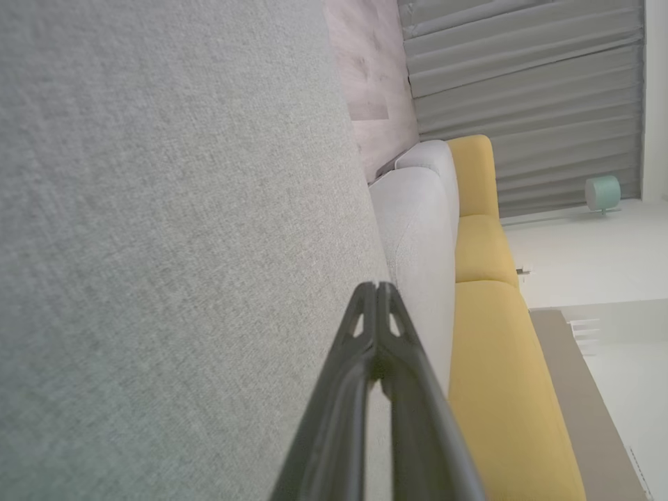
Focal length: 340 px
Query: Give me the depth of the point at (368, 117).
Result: Approx. 178.3 cm.
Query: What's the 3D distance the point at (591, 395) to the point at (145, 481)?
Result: Approx. 158.7 cm.
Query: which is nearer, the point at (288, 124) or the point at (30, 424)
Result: The point at (30, 424).
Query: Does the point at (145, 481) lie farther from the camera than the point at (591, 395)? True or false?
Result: False.
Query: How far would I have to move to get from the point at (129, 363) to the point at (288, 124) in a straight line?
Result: Approx. 16.5 cm.
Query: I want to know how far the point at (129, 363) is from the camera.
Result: Approx. 11.6 cm.
